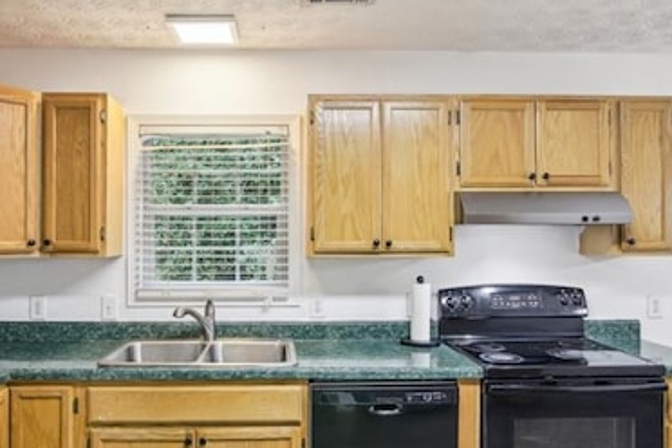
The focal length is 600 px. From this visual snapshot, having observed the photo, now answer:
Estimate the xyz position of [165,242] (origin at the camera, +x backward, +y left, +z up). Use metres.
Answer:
(-3.25, 0.96, -0.11)

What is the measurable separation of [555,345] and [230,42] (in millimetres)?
2323

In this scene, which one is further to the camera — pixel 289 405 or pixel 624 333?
pixel 624 333

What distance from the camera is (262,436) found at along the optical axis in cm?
256

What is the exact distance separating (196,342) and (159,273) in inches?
17.7

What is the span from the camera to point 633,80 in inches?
141

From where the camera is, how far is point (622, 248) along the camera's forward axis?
3.26 m

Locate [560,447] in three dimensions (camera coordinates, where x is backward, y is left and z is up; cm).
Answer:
(-272, -98, -98)

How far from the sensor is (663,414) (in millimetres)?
2797

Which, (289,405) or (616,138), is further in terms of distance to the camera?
(616,138)

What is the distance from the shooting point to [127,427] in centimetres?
249

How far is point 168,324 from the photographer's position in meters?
3.17

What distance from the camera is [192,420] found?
8.29ft

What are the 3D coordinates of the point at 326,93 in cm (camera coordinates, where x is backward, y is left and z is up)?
(-332, 6, 72)

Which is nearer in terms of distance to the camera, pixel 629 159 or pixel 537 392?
pixel 537 392

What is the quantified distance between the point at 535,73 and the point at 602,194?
0.80 metres

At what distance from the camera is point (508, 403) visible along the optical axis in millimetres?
2689

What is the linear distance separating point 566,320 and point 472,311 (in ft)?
1.73

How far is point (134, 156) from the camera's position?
323 cm

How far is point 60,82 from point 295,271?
1680 millimetres

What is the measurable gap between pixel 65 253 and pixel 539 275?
8.39ft
